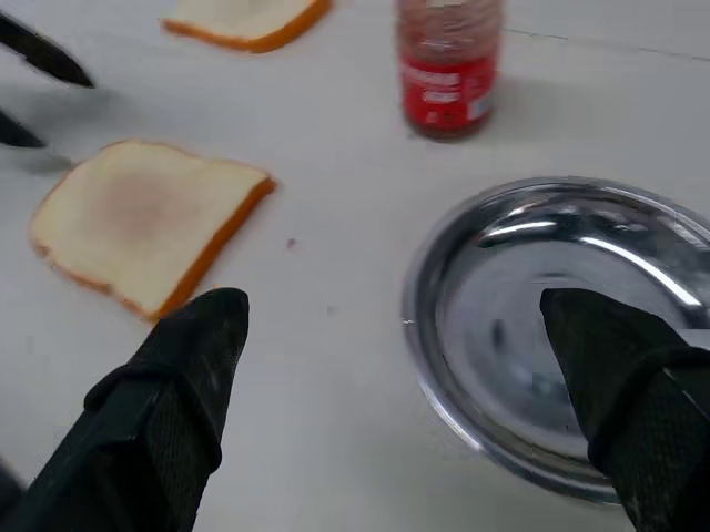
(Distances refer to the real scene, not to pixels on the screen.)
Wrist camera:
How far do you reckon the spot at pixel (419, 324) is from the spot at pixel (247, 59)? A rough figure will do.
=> Around 27 centimeters
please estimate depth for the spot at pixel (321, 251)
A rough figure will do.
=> Around 23 centimeters
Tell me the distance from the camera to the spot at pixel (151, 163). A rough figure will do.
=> Around 29 centimeters
